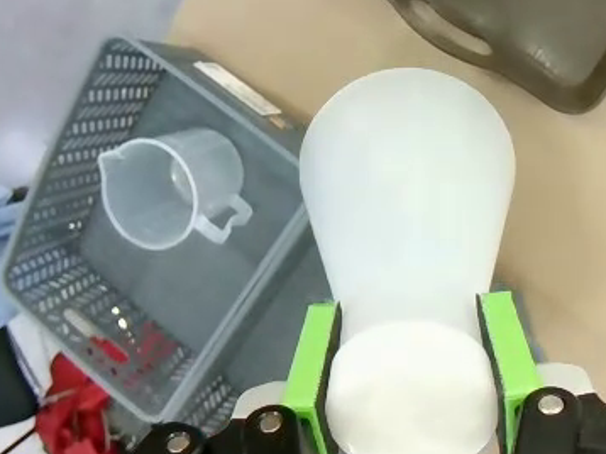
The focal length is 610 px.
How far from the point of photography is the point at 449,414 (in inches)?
4.76

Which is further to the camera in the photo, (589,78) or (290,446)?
(589,78)

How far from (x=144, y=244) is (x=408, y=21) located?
29.7cm

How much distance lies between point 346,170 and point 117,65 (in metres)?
0.39

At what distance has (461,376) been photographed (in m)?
0.12

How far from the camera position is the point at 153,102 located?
61.5 cm

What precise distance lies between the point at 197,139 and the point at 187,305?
20.9 cm

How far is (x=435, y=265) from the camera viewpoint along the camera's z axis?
151 millimetres

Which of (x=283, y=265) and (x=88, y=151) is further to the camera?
(x=88, y=151)

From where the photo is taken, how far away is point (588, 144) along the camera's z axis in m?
0.51

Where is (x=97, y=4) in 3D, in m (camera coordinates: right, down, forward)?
(-0.605, -0.626, 1.630)

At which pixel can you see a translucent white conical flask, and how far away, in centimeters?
[408, 182], 17.7 centimeters

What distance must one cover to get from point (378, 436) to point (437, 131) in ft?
0.34

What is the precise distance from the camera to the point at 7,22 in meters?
1.75

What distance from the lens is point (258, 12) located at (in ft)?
1.85

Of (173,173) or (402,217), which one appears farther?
(173,173)

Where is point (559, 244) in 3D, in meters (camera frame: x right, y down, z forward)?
(0.237, 0.020, 0.538)

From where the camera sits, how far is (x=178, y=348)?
2.201 feet
